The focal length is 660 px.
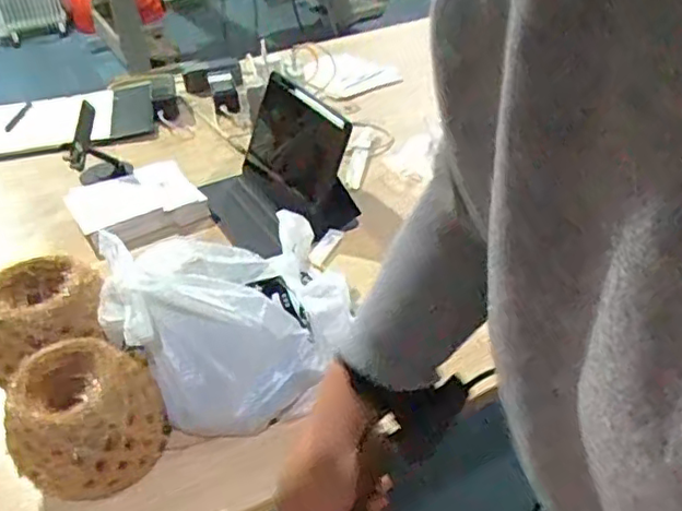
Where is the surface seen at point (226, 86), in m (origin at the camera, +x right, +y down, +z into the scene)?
(-0.253, -0.374, 1.456)

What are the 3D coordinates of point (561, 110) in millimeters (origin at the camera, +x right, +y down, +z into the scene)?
(78, -51, 232)

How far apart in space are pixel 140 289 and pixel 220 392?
134mm

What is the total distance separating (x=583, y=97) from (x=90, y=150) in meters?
1.16

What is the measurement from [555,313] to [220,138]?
1135mm

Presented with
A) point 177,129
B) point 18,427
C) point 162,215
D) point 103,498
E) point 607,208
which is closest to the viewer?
point 607,208

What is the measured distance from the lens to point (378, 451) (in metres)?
0.51

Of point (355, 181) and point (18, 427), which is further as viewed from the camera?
point (355, 181)

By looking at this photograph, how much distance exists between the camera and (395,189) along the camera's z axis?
3.666 ft

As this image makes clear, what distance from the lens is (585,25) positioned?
21.2 centimetres

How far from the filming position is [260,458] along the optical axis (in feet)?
2.25

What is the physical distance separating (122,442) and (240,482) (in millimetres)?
124

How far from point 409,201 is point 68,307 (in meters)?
0.58

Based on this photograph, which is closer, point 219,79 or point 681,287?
point 681,287

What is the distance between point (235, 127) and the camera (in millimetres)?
1378

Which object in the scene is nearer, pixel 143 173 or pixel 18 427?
pixel 18 427

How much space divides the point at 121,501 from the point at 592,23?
0.63 meters

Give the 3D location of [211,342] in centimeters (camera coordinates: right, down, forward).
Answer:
(-13.4, 9.0, 67.7)

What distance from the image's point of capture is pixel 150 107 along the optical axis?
1453 millimetres

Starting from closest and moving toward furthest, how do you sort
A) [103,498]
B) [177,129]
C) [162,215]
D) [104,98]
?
[103,498] < [162,215] < [177,129] < [104,98]

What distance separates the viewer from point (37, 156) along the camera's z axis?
1339 millimetres

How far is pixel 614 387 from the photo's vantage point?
24.7cm

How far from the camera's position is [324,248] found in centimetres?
97.4
